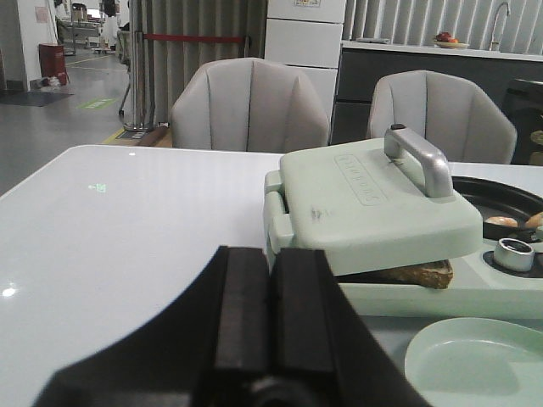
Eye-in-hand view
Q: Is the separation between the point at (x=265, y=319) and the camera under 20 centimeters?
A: Yes
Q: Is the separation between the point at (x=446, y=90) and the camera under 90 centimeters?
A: No
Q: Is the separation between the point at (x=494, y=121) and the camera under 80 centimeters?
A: No
